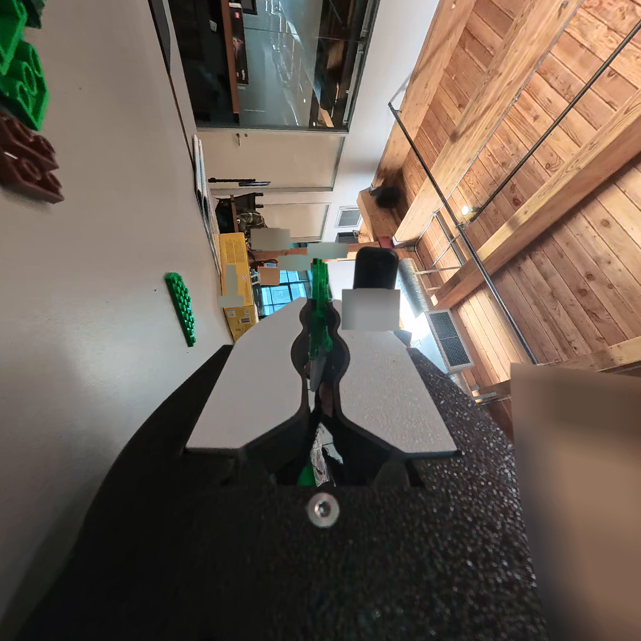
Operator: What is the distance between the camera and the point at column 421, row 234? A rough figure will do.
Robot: 4.2 m
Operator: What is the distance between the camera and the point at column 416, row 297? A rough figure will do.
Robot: 3.2 m
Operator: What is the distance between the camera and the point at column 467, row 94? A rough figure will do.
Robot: 3.1 m
